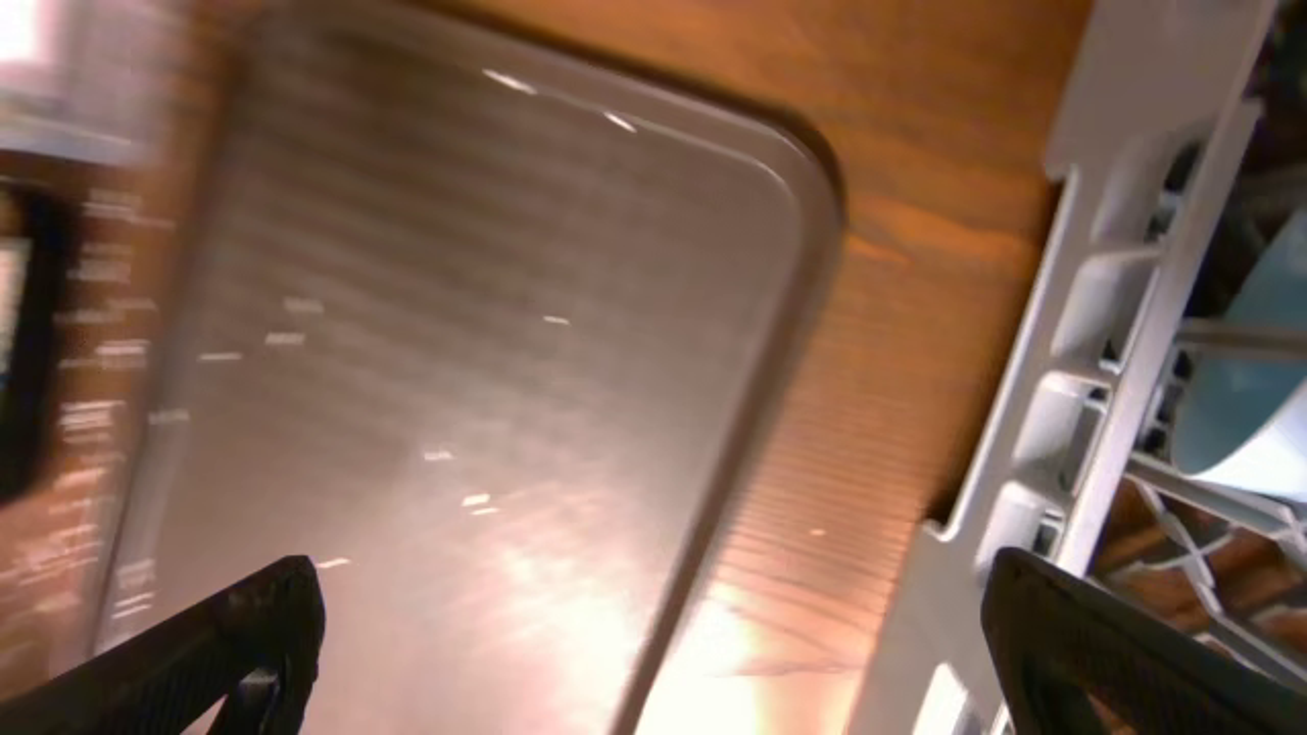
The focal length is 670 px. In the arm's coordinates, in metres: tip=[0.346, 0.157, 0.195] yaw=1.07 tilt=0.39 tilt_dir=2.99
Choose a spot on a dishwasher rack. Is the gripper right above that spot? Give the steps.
Dishwasher rack: at (1158, 113)
Where the gripper would land: (713, 411)
Offset right in the image ≈ 0.139 m
Offset up in the image ≈ 0.107 m
Image right, in the arm's axes = (cos(yaw), sin(yaw)) = (cos(1.07), sin(1.07)) = (0.480, 0.877)
Image up, in the arm's axes = (-sin(yaw), cos(yaw)) = (-0.877, 0.480)
Move = offset right * image right + offset up * image up = 0.139 * (0.480, 0.877) + 0.107 * (-0.877, 0.480) = (-0.027, 0.173) m
Goal = tip + move = (0.346, 0.157) + (-0.027, 0.173) = (0.319, 0.330) m
Length of the move = sqrt((-0.027)^2 + 0.173^2) = 0.175 m
Lined up (within 0.02 m)? 0.175 >= 0.02, so no
